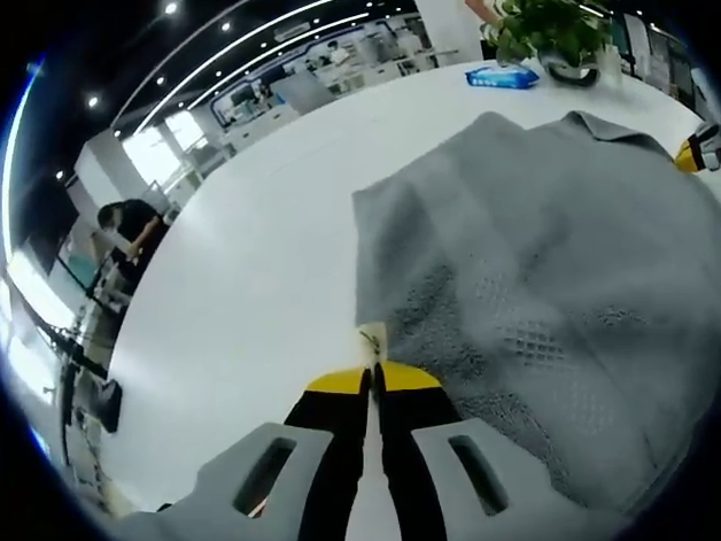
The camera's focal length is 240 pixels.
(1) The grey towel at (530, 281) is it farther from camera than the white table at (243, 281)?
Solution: No
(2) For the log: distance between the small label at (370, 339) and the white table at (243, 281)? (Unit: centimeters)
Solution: Straight line: 15.4 centimeters.
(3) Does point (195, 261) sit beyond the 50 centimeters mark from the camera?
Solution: No
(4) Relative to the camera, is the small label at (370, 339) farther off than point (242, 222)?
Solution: No
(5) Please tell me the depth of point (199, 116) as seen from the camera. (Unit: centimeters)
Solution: I'd estimate 425.8 centimeters.
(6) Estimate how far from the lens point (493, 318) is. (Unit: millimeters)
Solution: It's about 109 millimeters away.
